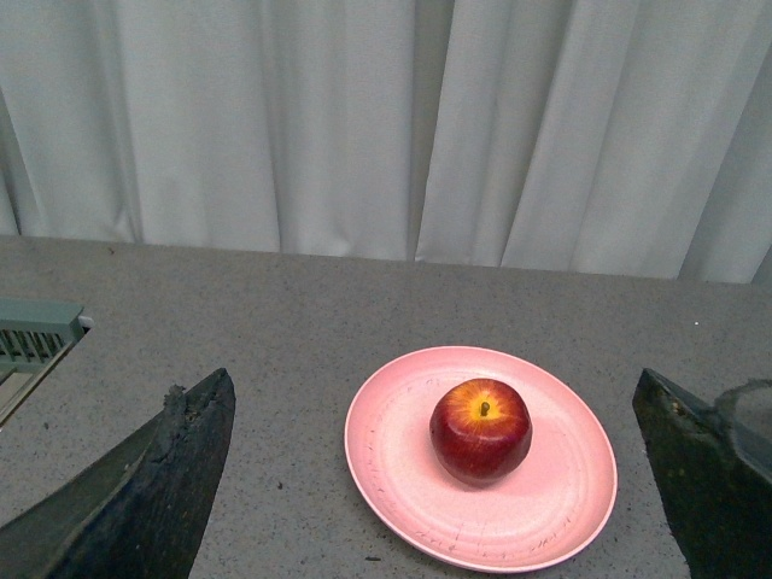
Seen from the wrist camera, the apple sits off the gripper axis vertically, at 20 cm down.
To bring the tool in line with the apple, nudge it right.
The alignment correction needed for the plate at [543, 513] in the end effector's frame is 12 cm to the right and 27 cm down.
Looking down the gripper's axis, the fingertips are behind the apple by 18 cm.
The along-axis distance from the fingertips to the plate works out to 16 cm.
